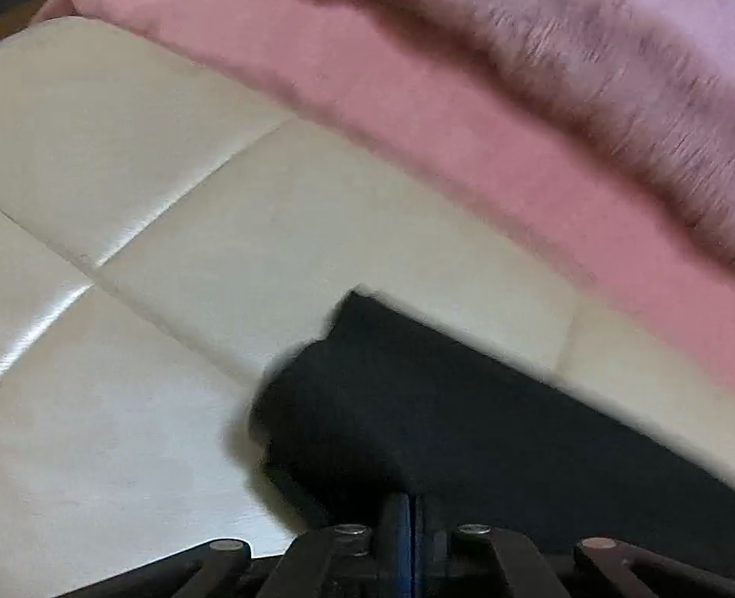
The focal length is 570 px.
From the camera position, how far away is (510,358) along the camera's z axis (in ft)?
0.85

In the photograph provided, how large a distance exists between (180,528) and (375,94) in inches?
10.21

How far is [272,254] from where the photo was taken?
0.26 metres

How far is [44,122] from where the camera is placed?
27.4 cm

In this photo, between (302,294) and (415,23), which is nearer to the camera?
(302,294)

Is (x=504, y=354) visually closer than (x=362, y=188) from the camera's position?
Yes

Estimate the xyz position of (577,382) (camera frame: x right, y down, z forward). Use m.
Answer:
(0.101, 0.039, 0.260)

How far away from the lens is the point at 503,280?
288mm

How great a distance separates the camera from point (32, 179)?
24.9cm

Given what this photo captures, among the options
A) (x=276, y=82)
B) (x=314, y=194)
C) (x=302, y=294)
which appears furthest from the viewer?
(x=276, y=82)

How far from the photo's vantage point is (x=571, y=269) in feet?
1.02

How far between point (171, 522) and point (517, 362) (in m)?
0.17

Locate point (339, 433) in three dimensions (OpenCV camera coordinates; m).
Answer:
(-0.009, 0.044, 0.184)

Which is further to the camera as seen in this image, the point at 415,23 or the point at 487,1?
the point at 415,23

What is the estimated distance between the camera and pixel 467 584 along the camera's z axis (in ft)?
0.30

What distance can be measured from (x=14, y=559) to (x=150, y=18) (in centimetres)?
34.2

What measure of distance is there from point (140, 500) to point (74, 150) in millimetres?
187

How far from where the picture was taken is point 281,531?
18.5 cm

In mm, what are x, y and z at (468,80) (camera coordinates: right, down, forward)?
(59, -135, 331)

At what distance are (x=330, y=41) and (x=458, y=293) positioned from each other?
0.18 m

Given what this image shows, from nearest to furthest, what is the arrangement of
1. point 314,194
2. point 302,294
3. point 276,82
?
1. point 302,294
2. point 314,194
3. point 276,82

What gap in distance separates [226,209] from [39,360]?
0.368ft

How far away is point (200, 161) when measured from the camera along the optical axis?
282mm
